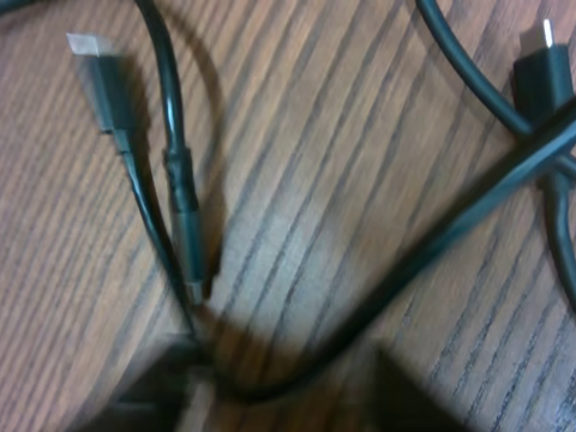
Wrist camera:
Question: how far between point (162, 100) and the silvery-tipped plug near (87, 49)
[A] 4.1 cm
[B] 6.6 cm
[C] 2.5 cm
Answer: [A]

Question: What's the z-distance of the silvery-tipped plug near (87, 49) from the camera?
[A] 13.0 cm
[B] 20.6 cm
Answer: [A]

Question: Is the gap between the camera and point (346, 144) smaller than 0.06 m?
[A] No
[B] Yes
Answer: [A]

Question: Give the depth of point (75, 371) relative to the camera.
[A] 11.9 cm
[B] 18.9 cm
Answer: [A]

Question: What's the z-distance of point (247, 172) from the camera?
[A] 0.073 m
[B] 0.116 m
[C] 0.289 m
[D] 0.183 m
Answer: [B]

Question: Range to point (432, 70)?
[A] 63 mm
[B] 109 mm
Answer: [B]

